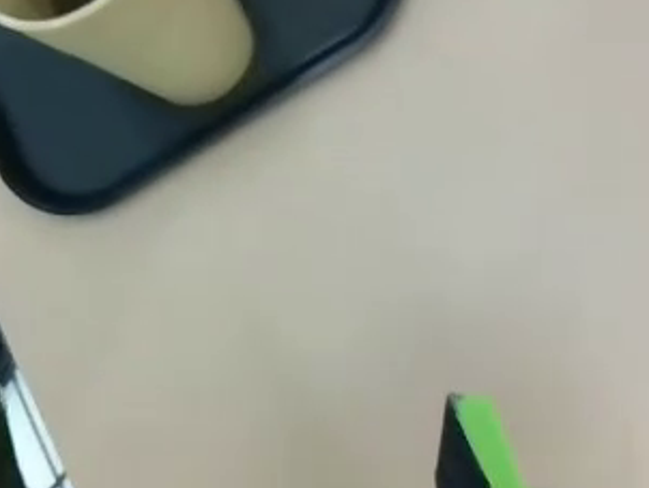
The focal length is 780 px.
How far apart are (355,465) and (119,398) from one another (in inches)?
5.20

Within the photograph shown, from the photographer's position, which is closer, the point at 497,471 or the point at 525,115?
the point at 497,471

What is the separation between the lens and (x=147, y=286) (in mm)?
410

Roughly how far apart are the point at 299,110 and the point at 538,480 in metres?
0.22

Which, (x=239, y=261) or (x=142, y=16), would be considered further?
(x=239, y=261)

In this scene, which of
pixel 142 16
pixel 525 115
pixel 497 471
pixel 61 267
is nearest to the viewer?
pixel 497 471

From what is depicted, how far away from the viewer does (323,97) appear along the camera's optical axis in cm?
40.0

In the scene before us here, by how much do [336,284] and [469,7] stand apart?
0.519 feet

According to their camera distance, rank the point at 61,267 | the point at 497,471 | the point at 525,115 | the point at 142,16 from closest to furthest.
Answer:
1. the point at 497,471
2. the point at 142,16
3. the point at 525,115
4. the point at 61,267

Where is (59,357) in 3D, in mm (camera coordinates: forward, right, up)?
(415, -147, -65)

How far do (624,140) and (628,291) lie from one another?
0.241 feet

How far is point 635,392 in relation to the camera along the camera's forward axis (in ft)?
1.18

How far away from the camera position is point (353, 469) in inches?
15.03

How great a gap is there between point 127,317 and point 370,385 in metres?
0.14

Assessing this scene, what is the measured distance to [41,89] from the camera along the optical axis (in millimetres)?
426

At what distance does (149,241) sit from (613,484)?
0.27 metres

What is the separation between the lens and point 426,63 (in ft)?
1.28

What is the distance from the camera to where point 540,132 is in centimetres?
37.7

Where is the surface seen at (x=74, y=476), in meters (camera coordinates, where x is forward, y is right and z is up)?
(0.408, -0.137, -0.132)

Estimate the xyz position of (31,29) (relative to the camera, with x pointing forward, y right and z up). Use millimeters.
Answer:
(255, -103, 76)

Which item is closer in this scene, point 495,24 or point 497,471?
point 497,471

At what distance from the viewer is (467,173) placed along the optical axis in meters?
0.38

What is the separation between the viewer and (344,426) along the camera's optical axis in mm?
384
